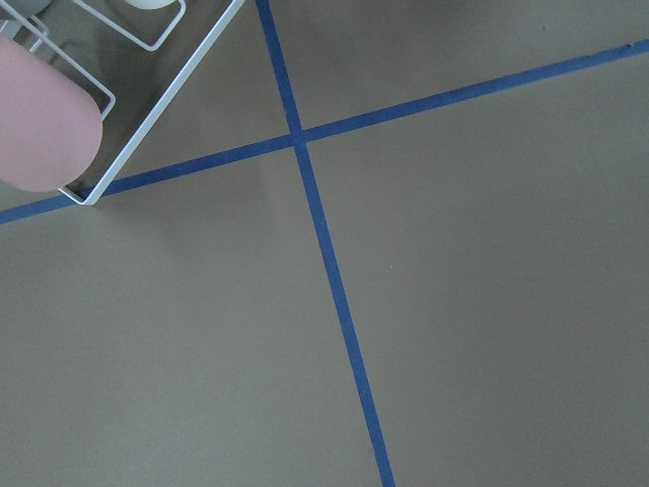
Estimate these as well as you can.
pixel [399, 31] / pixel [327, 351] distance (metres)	0.254
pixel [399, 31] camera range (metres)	0.362
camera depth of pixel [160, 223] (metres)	0.369
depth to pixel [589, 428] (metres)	0.373
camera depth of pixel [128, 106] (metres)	0.365
